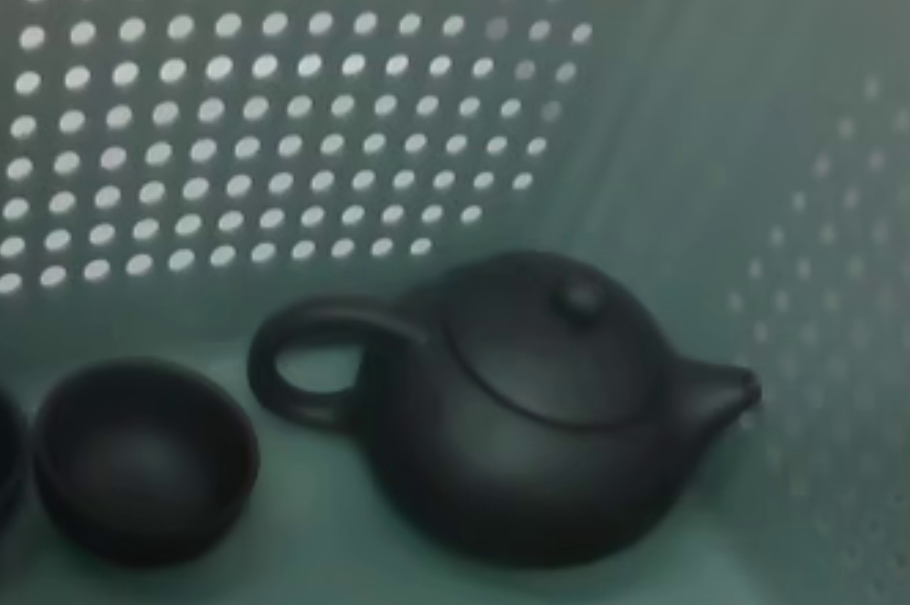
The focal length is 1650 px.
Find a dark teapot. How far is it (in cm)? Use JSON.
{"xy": [522, 409], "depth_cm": 36.2}
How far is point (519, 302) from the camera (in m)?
0.373
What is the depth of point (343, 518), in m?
0.386
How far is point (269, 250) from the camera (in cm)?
38.4
